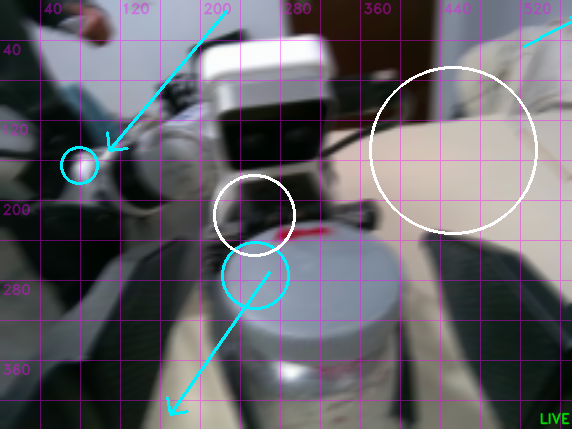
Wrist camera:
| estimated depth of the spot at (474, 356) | 80 millimetres |
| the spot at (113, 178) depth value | 279 millimetres |
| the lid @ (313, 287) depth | 83 millimetres |
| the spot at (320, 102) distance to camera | 114 millimetres |
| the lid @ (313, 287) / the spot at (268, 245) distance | 22 millimetres |
